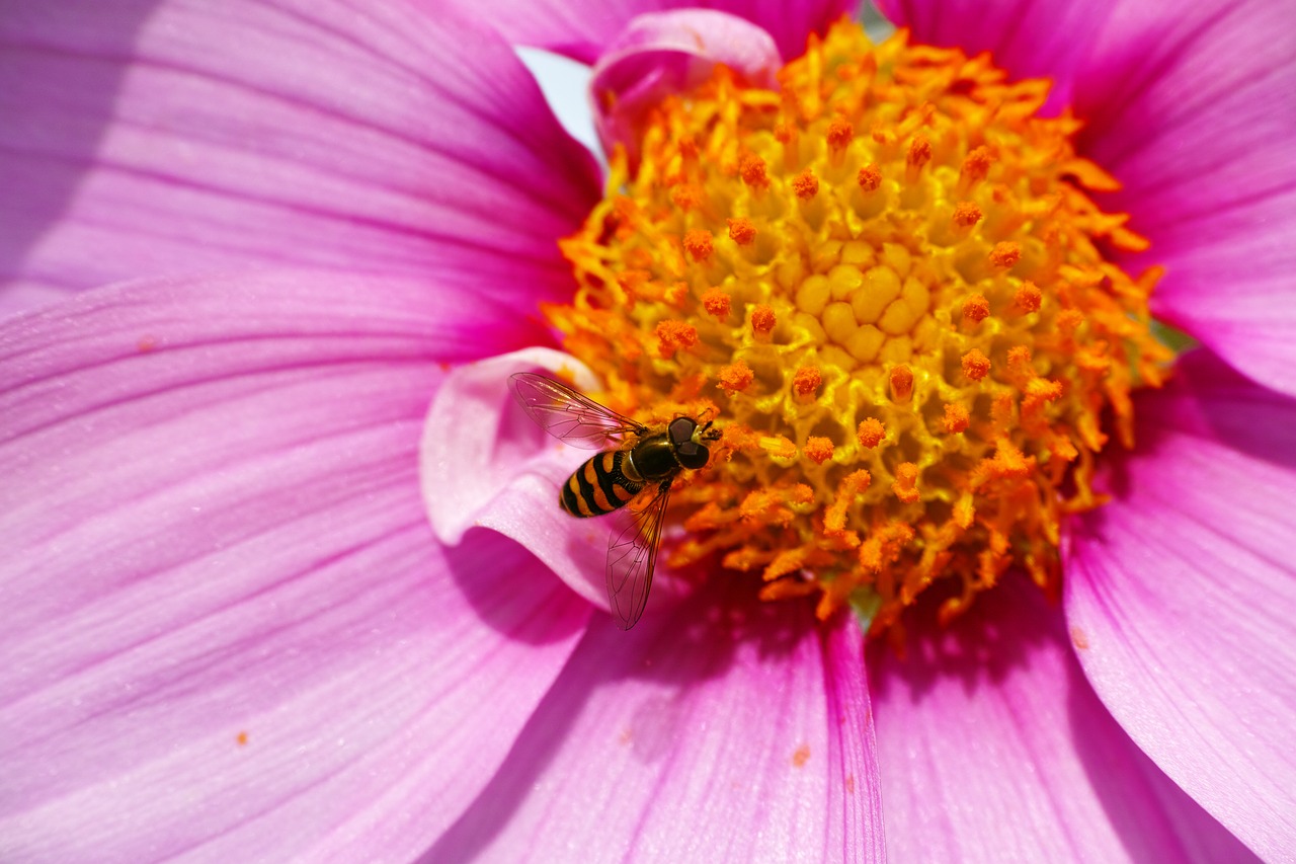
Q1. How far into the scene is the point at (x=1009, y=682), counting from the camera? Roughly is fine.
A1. 9 cm

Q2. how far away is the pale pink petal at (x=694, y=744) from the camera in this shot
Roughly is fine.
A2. 9 cm

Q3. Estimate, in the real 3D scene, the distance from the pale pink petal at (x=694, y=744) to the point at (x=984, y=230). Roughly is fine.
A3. 3 cm

